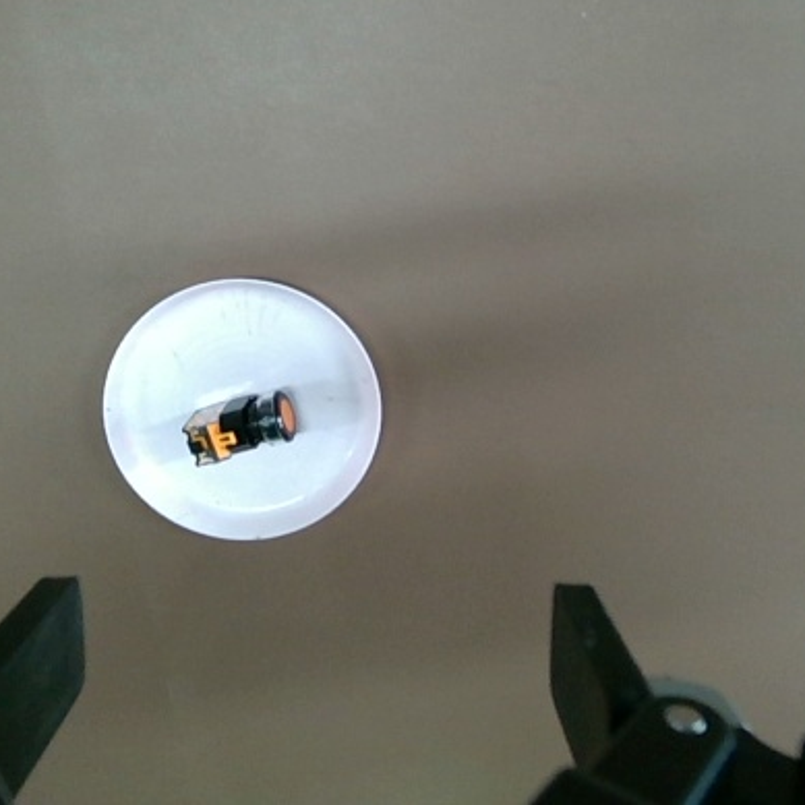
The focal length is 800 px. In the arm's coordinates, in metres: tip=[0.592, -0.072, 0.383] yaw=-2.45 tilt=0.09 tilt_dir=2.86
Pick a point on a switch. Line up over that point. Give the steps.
Switch: at (243, 425)
Going straight down, the gripper lands at: (326, 292)
Gap right in the picture: about -0.056 m
Gap up in the picture: about -0.080 m
Picture right, in the arm's axes = (cos(yaw), sin(yaw)) = (cos(-2.45), sin(-2.45)) = (-0.770, -0.638)
Picture up, in the arm's axes = (-sin(yaw), cos(yaw)) = (0.638, -0.770)
Move = gap right * picture right + gap up * picture up = -0.056 * (-0.770, -0.638) + (-0.080) * (0.638, -0.770) = (-0.008, 0.097) m
New position = tip + move = (0.592, -0.072) + (-0.008, 0.097) = (0.584, 0.025) m
Distance to move = sqrt((-0.008)^2 + 0.097^2) = 0.097 m
Already lined up (within 0.02 m)? 0.097 >= 0.02, so no
